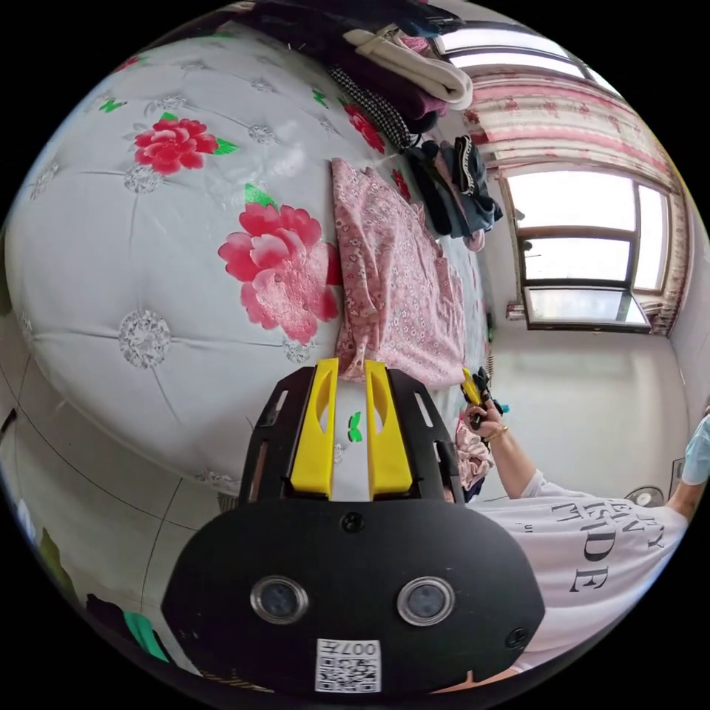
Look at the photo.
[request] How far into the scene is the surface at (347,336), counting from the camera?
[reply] Around 22.3 centimeters.
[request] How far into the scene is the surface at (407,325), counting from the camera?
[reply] Around 31.9 centimeters.
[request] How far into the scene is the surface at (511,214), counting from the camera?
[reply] Around 121.4 centimeters.
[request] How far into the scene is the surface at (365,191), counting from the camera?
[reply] Around 24.2 centimeters.
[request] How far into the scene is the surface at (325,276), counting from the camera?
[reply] Around 21.0 centimeters.
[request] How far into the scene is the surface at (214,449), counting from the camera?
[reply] Around 12.4 centimeters.
